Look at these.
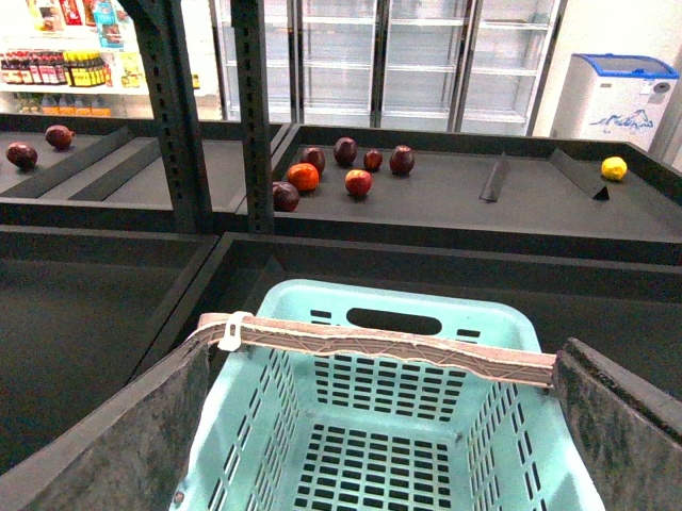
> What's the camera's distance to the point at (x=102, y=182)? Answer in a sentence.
The range from the camera to the point at (x=102, y=182) is 120.3 cm.
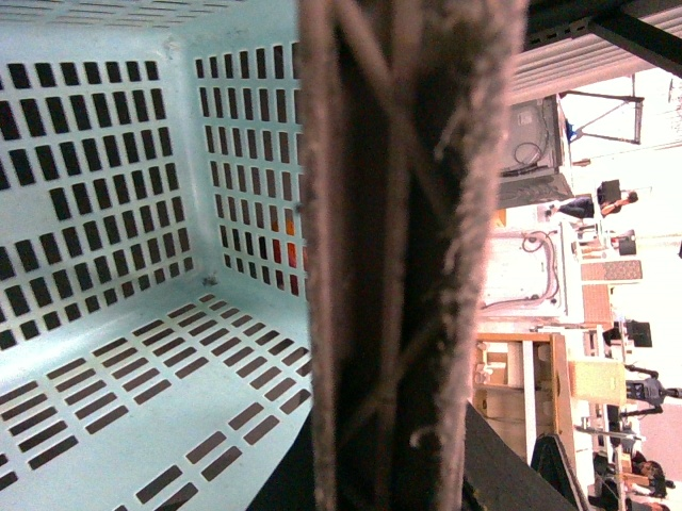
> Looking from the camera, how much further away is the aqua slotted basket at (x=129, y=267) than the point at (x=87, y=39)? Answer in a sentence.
From the viewpoint, the aqua slotted basket at (x=129, y=267) is farther than the point at (x=87, y=39) by approximately 6.7 cm.
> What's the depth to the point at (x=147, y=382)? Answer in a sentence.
In this image, the depth of the point at (x=147, y=382) is roughly 28.9 cm.
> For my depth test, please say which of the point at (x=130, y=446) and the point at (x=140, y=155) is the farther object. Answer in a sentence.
Between the point at (x=130, y=446) and the point at (x=140, y=155), the greater distance from the camera belongs to the point at (x=140, y=155).
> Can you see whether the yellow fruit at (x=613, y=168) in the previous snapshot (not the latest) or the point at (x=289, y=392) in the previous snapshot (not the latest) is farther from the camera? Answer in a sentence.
Of the yellow fruit at (x=613, y=168) in the previous snapshot (not the latest) and the point at (x=289, y=392) in the previous snapshot (not the latest), the camera is farther from the yellow fruit at (x=613, y=168) in the previous snapshot (not the latest).
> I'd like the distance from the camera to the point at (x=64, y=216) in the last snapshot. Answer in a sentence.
From the lens, the point at (x=64, y=216) in the last snapshot is about 28.2 cm away.
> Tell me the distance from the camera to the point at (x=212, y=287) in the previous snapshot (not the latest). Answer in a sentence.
The depth of the point at (x=212, y=287) in the previous snapshot (not the latest) is 72.5 cm.
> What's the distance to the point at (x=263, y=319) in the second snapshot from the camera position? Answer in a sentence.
The range from the camera to the point at (x=263, y=319) in the second snapshot is 34.7 cm.
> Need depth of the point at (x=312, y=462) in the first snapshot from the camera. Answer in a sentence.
The distance between the lens and the point at (x=312, y=462) in the first snapshot is 50.0 cm.
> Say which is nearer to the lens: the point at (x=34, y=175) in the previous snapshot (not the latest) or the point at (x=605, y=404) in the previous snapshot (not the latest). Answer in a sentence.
Between the point at (x=34, y=175) in the previous snapshot (not the latest) and the point at (x=605, y=404) in the previous snapshot (not the latest), the one that comes first in depth is the point at (x=605, y=404) in the previous snapshot (not the latest).
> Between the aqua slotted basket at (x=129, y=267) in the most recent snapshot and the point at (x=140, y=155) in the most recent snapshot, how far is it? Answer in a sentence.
A straight line from the point at (x=140, y=155) in the most recent snapshot to the aqua slotted basket at (x=129, y=267) in the most recent snapshot would be 8.6 cm long.
